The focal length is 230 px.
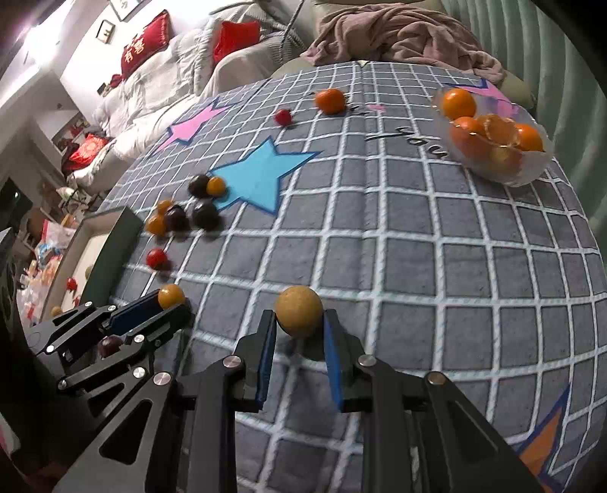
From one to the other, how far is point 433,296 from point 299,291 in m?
0.08

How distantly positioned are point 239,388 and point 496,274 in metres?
0.15

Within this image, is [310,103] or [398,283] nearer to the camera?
[398,283]

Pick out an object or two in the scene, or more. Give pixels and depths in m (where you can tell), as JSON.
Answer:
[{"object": "glass bowl", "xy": [527, 174]}, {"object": "duller tan round fruit", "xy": [299, 311], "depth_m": 0.110}]

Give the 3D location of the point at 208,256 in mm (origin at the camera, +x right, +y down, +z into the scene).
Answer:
(-73, -3, 180)

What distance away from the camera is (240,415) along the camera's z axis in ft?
0.36

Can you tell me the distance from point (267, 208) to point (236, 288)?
7.2cm

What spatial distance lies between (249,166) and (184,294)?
0.15 m

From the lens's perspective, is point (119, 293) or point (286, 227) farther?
point (119, 293)

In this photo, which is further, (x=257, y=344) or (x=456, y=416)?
(x=257, y=344)

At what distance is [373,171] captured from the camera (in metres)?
0.18

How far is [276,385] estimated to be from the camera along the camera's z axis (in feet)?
0.38

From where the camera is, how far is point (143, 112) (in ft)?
4.52

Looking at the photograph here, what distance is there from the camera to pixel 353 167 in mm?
184

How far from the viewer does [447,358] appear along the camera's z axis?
3.81 inches

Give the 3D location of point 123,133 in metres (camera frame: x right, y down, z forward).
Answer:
(-1.440, -1.040, 1.304)

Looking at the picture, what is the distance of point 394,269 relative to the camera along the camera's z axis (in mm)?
131

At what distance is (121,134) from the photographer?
1.33m
